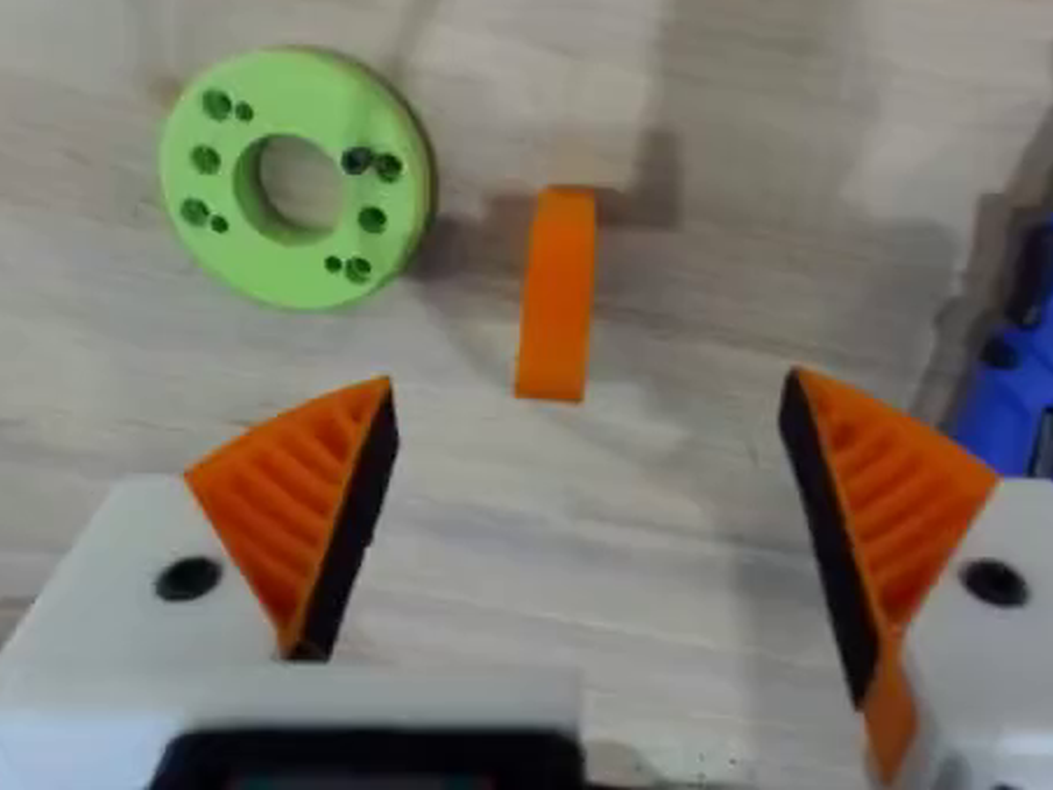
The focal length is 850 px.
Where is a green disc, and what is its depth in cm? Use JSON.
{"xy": [301, 94], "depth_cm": 27.4}
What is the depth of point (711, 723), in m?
0.409
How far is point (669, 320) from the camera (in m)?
0.323
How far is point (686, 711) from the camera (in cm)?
40.6
